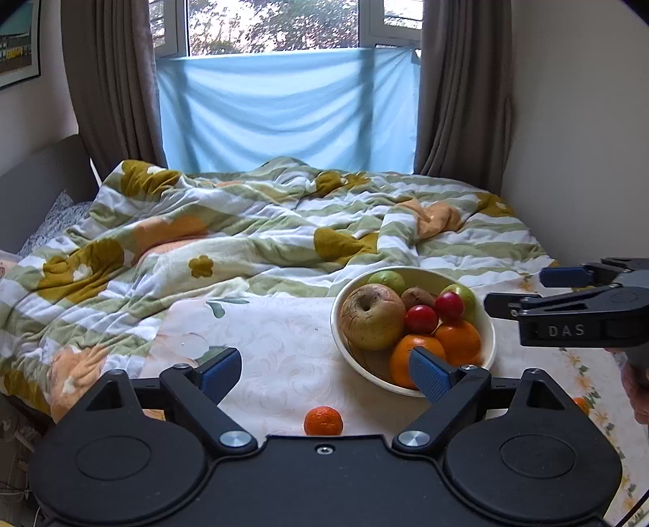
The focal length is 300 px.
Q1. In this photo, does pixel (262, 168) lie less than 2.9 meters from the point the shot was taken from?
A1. yes

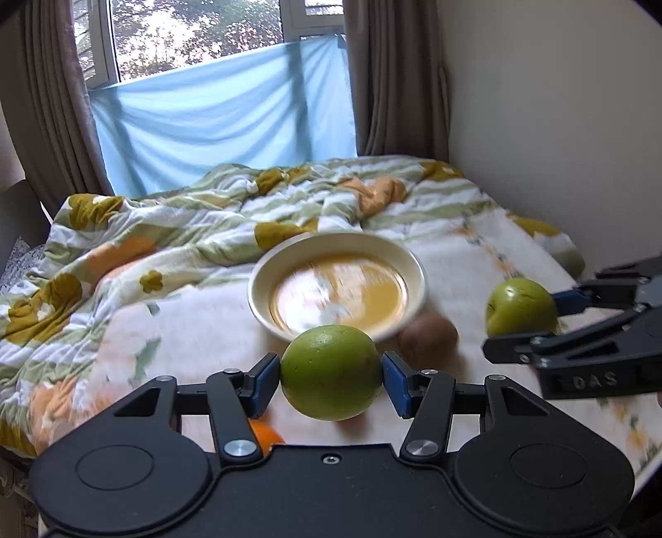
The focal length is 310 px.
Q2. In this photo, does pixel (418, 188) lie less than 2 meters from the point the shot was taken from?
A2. yes

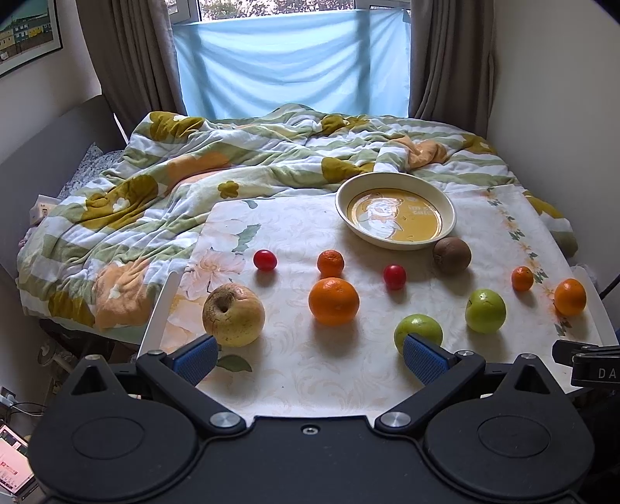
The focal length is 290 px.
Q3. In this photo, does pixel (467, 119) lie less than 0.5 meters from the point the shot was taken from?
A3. no

